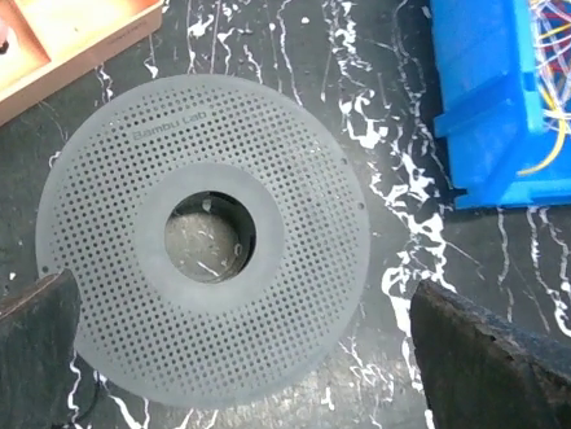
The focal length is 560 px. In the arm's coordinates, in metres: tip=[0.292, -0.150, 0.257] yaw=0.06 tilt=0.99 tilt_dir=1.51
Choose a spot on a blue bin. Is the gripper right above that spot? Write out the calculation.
Blue bin: pixel (490, 122)
Where the gripper would land: (188, 278)
Offset right in the image ≈ 0.198 m
Offset up in the image ≈ 0.101 m
Image right, in the arm's axes = (cos(yaw), sin(yaw)) = (cos(0.06), sin(0.06)) = (0.998, 0.060)
Image up, in the arm's axes = (-sin(yaw), cos(yaw)) = (-0.060, 0.998)
Move = offset right · image right + offset up · image up = 0.198 · (0.998, 0.060) + 0.101 · (-0.060, 0.998) = (0.192, 0.113) m
New position = tip + move = (0.292, -0.150) + (0.192, 0.113) = (0.484, -0.037) m
Length of the move = √(0.192² + 0.113²) = 0.223 m
Lined up (within 0.02 m)? 0.223 ≥ 0.02, so no
